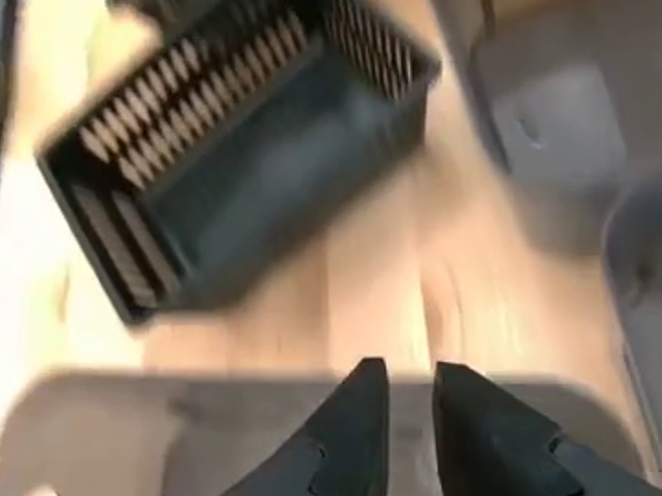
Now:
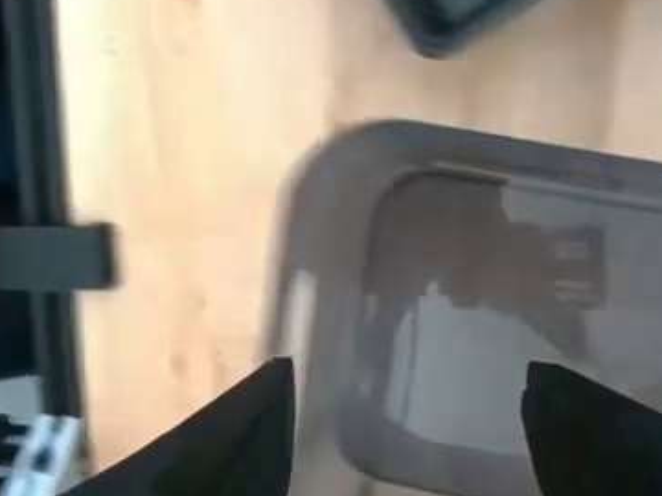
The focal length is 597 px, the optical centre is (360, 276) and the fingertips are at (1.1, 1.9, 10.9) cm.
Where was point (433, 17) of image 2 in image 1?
[131, 306]
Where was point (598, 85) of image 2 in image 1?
[319, 338]
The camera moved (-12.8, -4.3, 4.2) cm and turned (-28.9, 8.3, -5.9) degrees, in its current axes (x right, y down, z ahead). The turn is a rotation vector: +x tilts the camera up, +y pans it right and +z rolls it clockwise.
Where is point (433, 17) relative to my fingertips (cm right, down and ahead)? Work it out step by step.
Match in image 1: (131, 306)
Lens distortion: small
With the camera's turn undone = (131, 306) rotated by (28.9, -8.3, 5.9) degrees = (1, -62)
Parallax in x = 1 - 433 = -432 px
Pixels from centre = 1 - 360 = -359 px
Depth = (focal length · move right - pixels from centre · move ahead) / parallax = (597 · (-12.8) - (-359) · 4.2) / (-432) = (-7641.6 - (-1507.8)) / (-432) = -6133.8 / (-432) = 14.2 cm
Right of the camera = (x - centre x) · depth / focal length = (433 - 360) · 14.2 / 597 = 1.7 cm
Down from the camera = (y - centre y) · depth / focal length = (17 - 276) · 14.2 / 597 = -6.2 cm
Offset = (right, down, depth) - fingertips = (1.7, -6.2, 14.2) - (1.1, 1.9, 10.9) = (0.6, -8.1, 3.3) cm
Is that point where the fingertips would close? no
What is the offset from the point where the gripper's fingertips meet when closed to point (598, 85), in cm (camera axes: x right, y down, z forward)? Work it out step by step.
Match in image 1: (319, 338)
Lens distortion: small
With the camera's turn undone = (319, 338) rotated by (28.9, -8.3, 5.9) degrees = (232, 10)
Parallax in x = 232 - 598 = -366 px
Pixels from centre = 232 - 360 = -128 px
Depth = (focal length · move right - pixels from centre · move ahead) / parallax = (597 · (-12.8) - (-128) · 4.2) / (-366) = (-7641.6 - (-537.6)) / (-366) = -7104 / (-366) = 19.4 cm
Right of the camera = (x - centre x) · depth / focal length = (598 - 360) · 19.4 / 597 = 7.7 cm
Down from the camera = (y - centre y) · depth / focal length = (85 - 276) · 19.4 / 597 = -6.2 cm
Offset = (right, down, depth) - fingertips = (7.7, -6.2, 19.4) - (1.1, 1.9, 10.9) = (6.6, -8.1, 8.5) cm
Is that point where the fingertips would close? no
